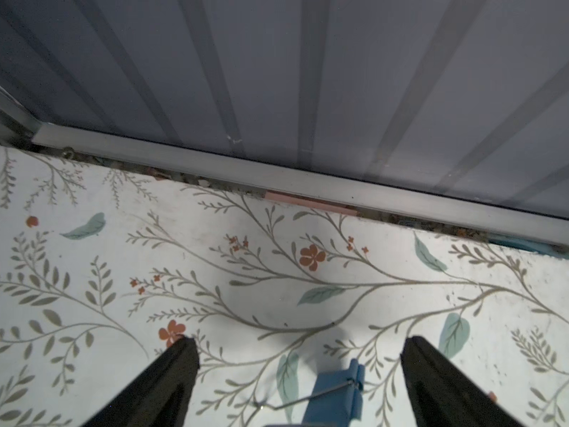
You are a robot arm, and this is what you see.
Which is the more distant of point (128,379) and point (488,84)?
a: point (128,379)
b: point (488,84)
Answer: a
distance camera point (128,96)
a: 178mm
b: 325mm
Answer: a
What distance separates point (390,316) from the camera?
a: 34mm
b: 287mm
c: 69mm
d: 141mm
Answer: d
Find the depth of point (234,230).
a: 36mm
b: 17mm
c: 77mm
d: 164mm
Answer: d
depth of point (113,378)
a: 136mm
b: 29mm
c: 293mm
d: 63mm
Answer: a
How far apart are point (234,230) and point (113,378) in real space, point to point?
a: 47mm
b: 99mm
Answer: b
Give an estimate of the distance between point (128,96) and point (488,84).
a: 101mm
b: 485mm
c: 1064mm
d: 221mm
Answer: d
